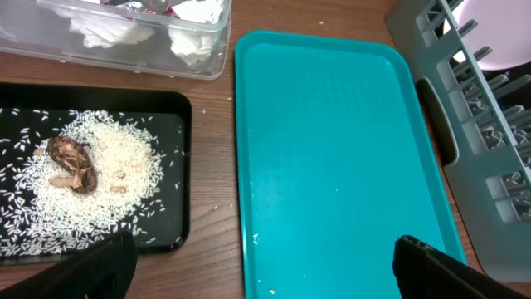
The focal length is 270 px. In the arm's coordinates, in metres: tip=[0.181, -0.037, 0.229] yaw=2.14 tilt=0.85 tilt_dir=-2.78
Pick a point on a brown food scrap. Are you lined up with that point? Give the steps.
Brown food scrap: pixel (67, 153)
Where the gripper would land if lowered vertically: (216, 251)
Gap right in the image ~ -0.170 m
Gap up in the image ~ 0.097 m
Image right, in the arm's axes = (cos(yaw), sin(yaw)) = (cos(2.14), sin(2.14)) = (-0.539, 0.842)
Image up, in the arm's axes = (-sin(yaw), cos(yaw)) = (-0.842, -0.539)
Move = gap right * image right + gap up * image up = -0.170 * (-0.539, 0.842) + 0.097 * (-0.842, -0.539) = (0.010, -0.195) m
New position = tip + move = (0.181, -0.037) + (0.010, -0.195) = (0.191, -0.232) m
Length of the move = sqrt(0.010**2 + (-0.195)**2) = 0.195 m
Lined up (within 0.02 m)? 0.195 >= 0.02, so no
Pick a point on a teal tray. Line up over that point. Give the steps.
Teal tray: pixel (342, 189)
Where the gripper would land if lowered vertically: (216, 251)
Gap right in the image ~ 0.164 m
Gap up in the image ~ 0.082 m
Image right, in the arm's axes = (cos(yaw), sin(yaw)) = (cos(2.14), sin(2.14)) = (-0.539, 0.842)
Image up, in the arm's axes = (-sin(yaw), cos(yaw)) = (-0.842, -0.539)
Move = gap right * image right + gap up * image up = 0.164 * (-0.539, 0.842) + 0.082 * (-0.842, -0.539) = (-0.157, 0.094) m
New position = tip + move = (0.181, -0.037) + (-0.157, 0.094) = (0.024, 0.057) m
Length of the move = sqrt((-0.157)**2 + 0.094**2) = 0.183 m
Lined up before the move (within 0.02 m)? 0.183 >= 0.02, so no
